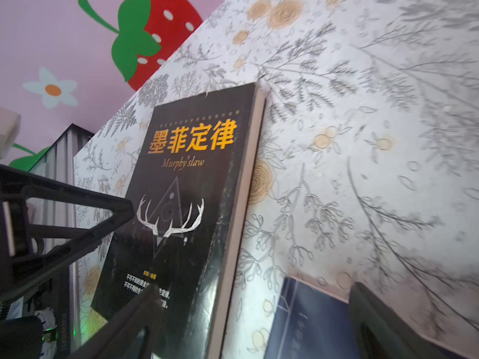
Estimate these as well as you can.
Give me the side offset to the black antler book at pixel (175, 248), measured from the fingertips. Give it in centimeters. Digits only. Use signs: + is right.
-6.4
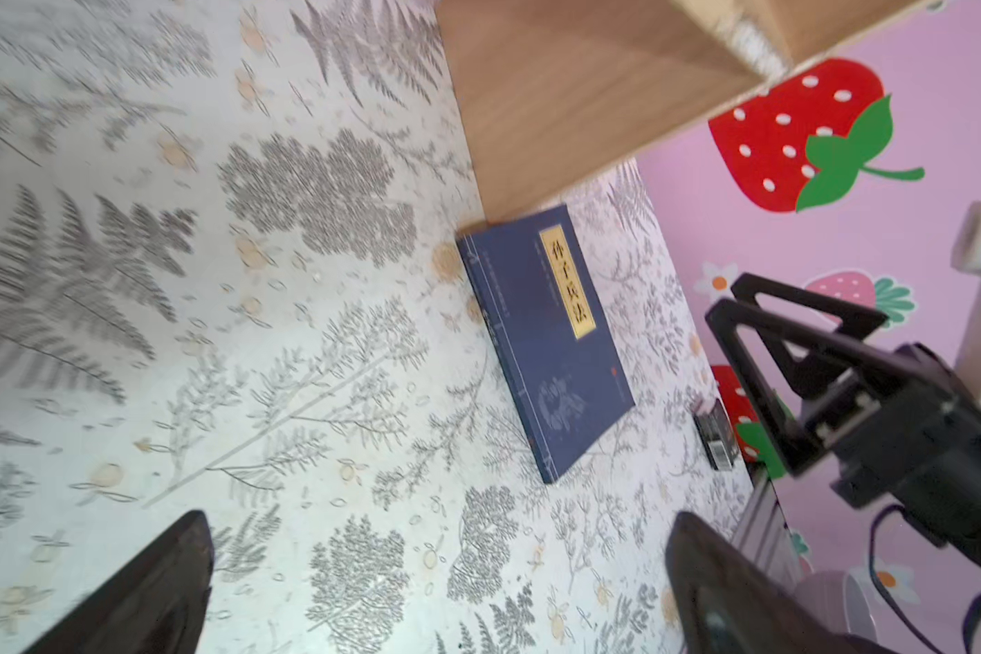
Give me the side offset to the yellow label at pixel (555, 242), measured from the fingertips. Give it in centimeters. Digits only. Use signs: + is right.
10.4
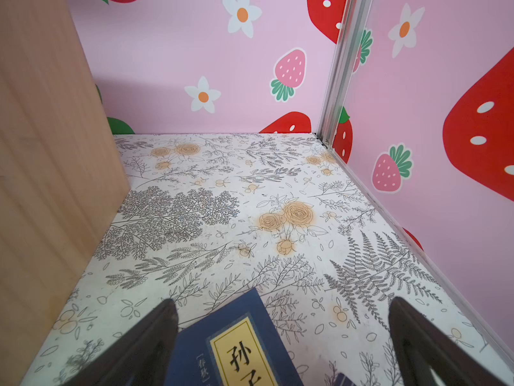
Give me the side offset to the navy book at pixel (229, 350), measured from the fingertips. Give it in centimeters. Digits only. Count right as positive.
-3.7
